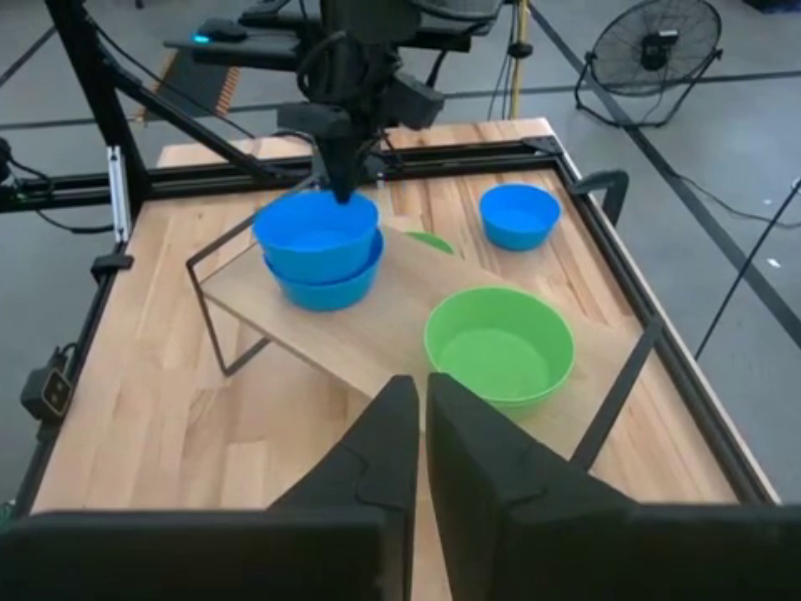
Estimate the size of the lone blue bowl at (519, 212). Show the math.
Actual size ≈ 11.4 cm
Edges: (481, 217), (559, 217)
Size in the image = 559 - 481 = 78 px
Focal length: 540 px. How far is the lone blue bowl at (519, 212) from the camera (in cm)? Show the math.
Distance from the camera = focal length · actual size / size in the image = 540 · 11.4 / 78 = 78.9 cm
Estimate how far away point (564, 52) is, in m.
3.37
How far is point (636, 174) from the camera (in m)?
2.44
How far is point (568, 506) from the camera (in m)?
0.06
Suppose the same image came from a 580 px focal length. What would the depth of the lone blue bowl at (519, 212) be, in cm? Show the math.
Distance from the camera = focal length · actual size / size in the image = 580 · 11.4 / 78 = 84.8 cm
